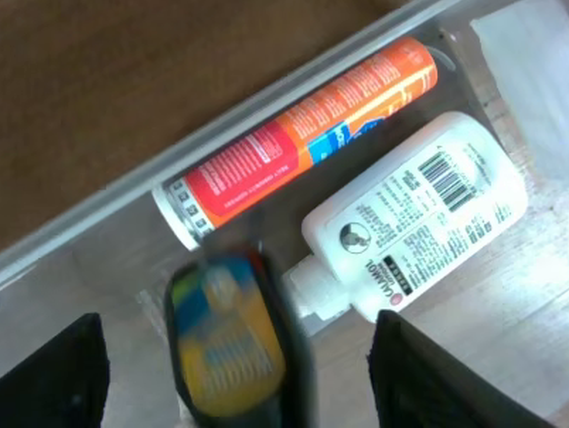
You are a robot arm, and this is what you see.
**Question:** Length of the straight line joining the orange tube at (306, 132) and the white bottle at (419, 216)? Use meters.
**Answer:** around 0.063 m

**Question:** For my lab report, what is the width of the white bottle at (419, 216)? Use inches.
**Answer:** around 2.3 in

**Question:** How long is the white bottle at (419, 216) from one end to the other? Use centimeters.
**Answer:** around 11.9 cm

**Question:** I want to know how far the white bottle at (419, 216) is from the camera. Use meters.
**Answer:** around 0.205 m

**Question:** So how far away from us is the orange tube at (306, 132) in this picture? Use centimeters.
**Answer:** around 20.2 cm

